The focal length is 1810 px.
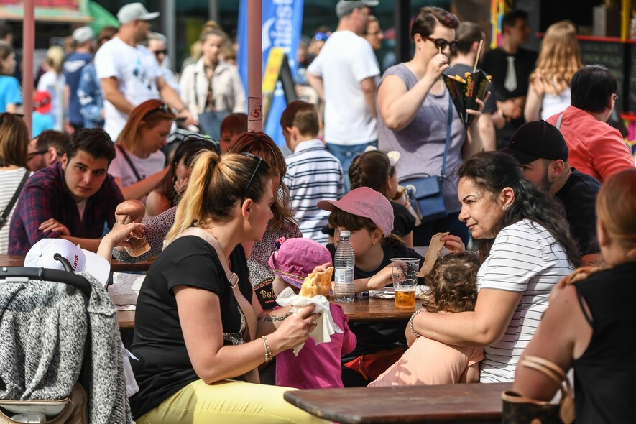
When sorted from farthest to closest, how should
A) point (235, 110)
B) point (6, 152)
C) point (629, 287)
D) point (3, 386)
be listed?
point (235, 110) → point (6, 152) → point (3, 386) → point (629, 287)

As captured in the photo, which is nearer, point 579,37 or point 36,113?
point 579,37

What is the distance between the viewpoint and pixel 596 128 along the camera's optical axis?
10.1m

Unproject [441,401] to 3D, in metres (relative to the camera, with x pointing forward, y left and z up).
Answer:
(5.27, -0.36, -0.55)

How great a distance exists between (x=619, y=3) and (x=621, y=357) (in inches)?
639

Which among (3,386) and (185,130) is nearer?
(3,386)

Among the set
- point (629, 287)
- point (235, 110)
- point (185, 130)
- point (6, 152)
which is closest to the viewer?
point (629, 287)

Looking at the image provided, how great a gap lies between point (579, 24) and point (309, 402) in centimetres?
1722

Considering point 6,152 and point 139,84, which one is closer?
point 6,152

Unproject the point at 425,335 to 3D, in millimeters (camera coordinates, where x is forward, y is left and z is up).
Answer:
(6863, -405, -469)

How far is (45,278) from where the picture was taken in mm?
5551

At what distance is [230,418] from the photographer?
6039 mm

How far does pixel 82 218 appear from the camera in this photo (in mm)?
10414

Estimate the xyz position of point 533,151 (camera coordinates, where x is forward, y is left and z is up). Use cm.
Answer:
(816, -97, 27)

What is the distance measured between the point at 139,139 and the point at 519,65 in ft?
17.6

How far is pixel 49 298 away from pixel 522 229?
5.90 feet

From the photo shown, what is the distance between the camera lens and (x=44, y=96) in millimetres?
23406

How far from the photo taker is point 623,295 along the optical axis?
4.46 m

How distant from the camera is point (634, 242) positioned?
4488 millimetres

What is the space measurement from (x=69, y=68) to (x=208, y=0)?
70.6 ft

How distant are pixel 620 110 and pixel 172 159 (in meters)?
9.53

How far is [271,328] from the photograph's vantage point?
701 cm

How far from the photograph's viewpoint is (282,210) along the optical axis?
8.90 m
